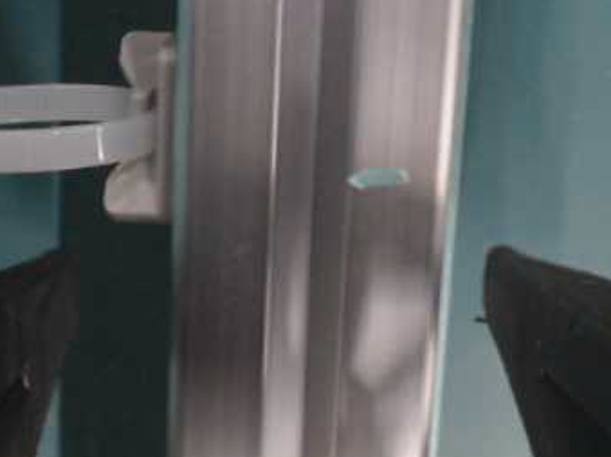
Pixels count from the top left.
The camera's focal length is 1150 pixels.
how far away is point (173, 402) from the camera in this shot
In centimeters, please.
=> About 13.0 cm
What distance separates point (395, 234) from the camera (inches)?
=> About 4.9 in
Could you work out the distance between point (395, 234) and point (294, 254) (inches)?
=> About 0.4 in
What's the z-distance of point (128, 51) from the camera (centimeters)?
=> About 13.6 cm
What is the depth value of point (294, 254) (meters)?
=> About 0.127 m
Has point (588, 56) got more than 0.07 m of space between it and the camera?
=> Yes
